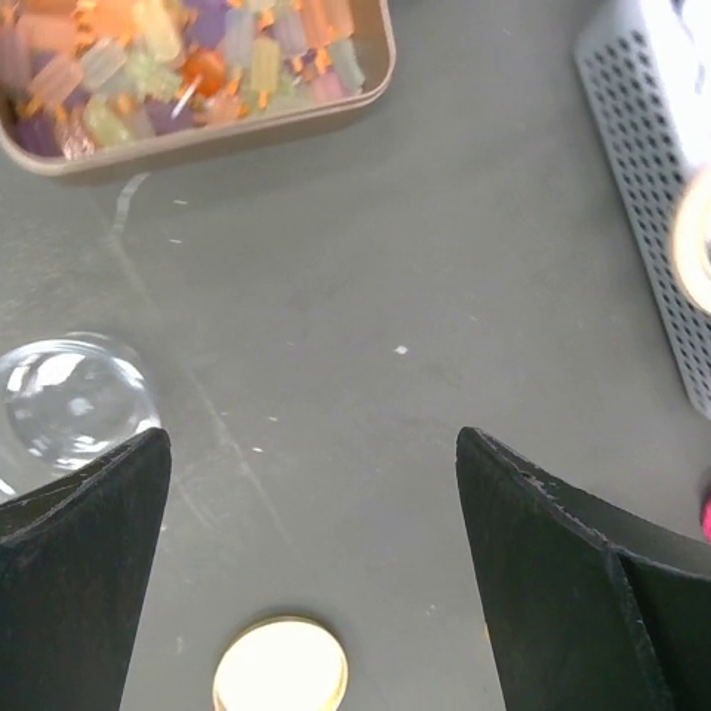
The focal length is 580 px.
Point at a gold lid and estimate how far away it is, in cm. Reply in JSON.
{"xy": [286, 665], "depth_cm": 37.3}
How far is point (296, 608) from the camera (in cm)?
37.2
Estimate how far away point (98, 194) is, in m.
0.31
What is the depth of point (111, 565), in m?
0.11
